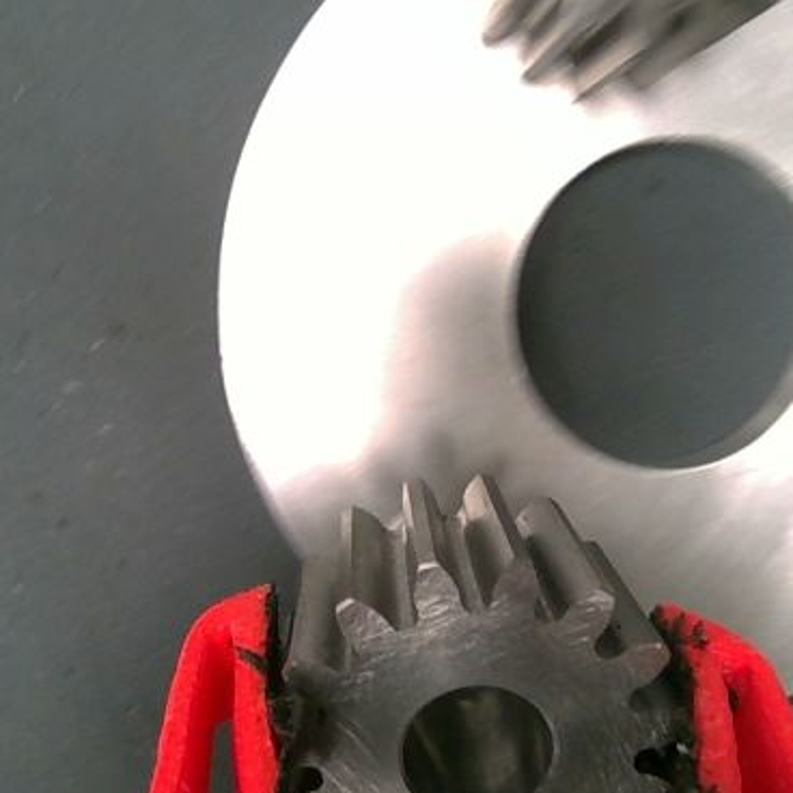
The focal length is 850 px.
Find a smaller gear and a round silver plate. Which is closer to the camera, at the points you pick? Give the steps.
Smaller gear: at (475, 746), depth ≈ 8.5 cm
Round silver plate: at (384, 326), depth ≈ 13.0 cm
Comparison: 8.5 < 13.0
Closer: smaller gear
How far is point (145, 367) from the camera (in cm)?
13.4
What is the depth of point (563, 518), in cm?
9.7
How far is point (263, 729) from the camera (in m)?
0.074
